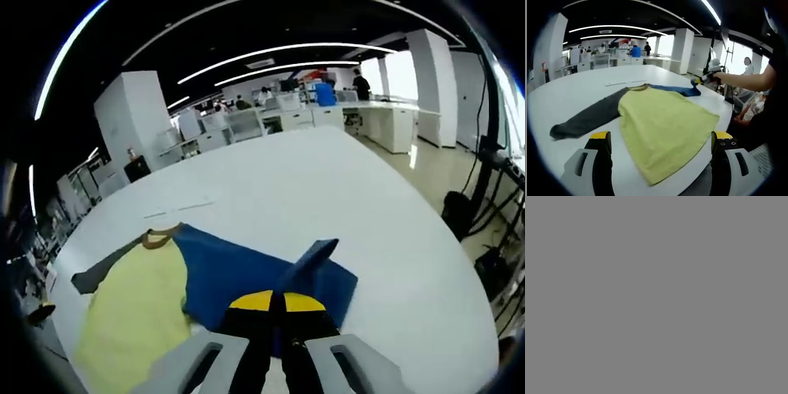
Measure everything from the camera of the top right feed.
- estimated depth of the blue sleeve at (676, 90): 19in
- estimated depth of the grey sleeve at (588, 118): 8in
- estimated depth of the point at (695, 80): 18in
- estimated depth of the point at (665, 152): 7in
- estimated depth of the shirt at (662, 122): 10in
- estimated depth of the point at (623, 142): 7in
